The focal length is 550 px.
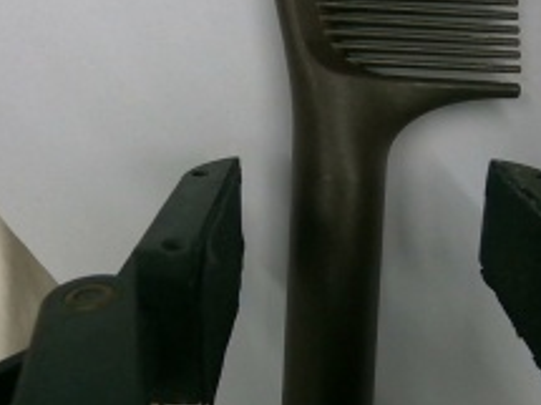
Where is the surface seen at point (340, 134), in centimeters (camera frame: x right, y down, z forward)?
(1.4, -1.3, 10.3)

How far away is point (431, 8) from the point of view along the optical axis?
0.10 m

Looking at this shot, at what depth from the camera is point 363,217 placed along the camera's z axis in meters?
0.10

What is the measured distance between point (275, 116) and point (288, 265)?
0.03 meters

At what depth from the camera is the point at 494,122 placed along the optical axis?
11.0 centimetres

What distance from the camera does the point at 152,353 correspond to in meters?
0.07

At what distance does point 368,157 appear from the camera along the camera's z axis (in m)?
0.10

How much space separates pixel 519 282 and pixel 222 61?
0.07 meters

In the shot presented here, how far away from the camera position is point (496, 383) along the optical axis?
118mm

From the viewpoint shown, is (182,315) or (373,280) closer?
(182,315)

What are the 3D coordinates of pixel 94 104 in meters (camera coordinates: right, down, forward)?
(-0.037, -0.021, 0.119)

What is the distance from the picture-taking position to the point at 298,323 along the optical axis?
0.11 m

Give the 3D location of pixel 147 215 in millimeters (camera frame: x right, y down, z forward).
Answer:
(-26, 3, 122)

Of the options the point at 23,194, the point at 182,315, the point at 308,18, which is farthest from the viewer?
the point at 23,194

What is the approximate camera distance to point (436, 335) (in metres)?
0.12

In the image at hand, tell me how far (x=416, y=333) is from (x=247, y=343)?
3.7 cm

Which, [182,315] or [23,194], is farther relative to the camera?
[23,194]

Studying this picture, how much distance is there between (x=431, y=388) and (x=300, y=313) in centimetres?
3.7

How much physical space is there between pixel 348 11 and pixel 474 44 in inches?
1.00

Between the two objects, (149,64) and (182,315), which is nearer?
(182,315)

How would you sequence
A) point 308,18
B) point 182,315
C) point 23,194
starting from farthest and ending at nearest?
point 23,194 > point 308,18 > point 182,315

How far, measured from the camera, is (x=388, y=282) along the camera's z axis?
0.387 ft

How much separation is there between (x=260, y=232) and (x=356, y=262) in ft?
0.08
